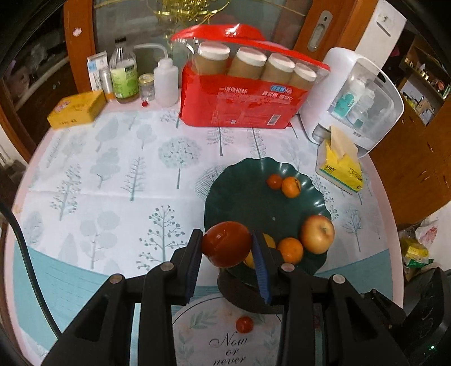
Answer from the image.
[INFO] nearest pick (the round mat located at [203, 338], the red jar pack located at [239, 104]): The round mat.
[INFO] distance the dark long fruit located at [243, 293] to the yellow tissue pack located at [341, 166]: 34 centimetres.
[INFO] further back: the dark green plate or the small red tomato: The dark green plate.
[INFO] the dark long fruit located at [243, 293] range from camera: 21 centimetres.
